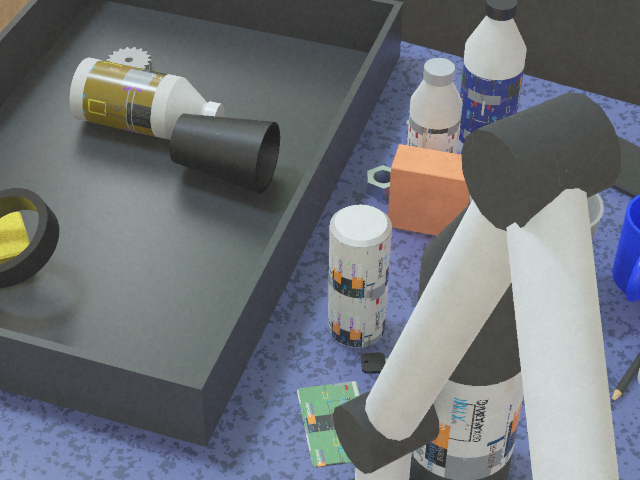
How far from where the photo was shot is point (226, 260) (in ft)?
4.011

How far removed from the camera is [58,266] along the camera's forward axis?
47.82 inches

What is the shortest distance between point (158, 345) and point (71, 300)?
0.339 feet

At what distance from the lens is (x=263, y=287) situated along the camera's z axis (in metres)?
1.124

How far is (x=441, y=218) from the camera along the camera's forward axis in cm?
123.7

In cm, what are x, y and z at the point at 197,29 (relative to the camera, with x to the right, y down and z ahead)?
(-14.7, -25.3, 151.0)

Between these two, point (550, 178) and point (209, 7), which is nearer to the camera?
point (550, 178)

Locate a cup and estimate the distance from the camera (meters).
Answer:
[227, 148], 1.254 meters

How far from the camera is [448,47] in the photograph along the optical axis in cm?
165.7

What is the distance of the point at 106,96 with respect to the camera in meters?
1.323

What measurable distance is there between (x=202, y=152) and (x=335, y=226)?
0.819 feet

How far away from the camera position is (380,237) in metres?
1.059

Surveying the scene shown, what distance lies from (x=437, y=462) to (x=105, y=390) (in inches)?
11.21

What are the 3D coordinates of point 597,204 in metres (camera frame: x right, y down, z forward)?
(0.252, -0.032, 1.142)

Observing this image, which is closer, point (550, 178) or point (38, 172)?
point (550, 178)

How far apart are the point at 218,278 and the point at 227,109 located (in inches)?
10.41

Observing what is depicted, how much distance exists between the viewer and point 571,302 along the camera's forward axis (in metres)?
0.594

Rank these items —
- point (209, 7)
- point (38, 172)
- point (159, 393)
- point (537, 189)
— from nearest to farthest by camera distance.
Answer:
point (537, 189), point (159, 393), point (38, 172), point (209, 7)
